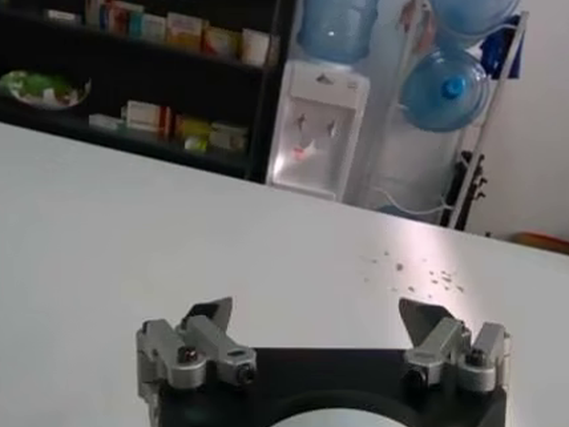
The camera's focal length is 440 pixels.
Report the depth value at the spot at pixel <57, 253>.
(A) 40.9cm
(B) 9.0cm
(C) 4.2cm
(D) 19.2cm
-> A
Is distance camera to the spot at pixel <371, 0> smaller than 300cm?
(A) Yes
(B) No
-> A
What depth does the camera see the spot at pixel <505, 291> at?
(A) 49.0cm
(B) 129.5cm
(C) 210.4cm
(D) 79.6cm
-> A
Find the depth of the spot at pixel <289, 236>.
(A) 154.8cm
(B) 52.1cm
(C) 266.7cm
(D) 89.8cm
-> B
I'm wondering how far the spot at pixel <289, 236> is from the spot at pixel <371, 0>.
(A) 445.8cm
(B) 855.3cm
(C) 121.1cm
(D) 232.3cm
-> C
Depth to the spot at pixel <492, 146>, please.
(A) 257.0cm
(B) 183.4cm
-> B
